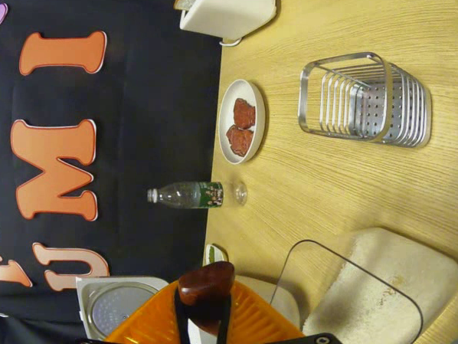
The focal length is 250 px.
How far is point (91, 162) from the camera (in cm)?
72.0
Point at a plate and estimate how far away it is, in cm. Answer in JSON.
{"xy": [246, 88], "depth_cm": 50.9}
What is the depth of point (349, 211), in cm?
27.3
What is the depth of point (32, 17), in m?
0.507
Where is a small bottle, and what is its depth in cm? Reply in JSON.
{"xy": [185, 194], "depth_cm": 50.2}
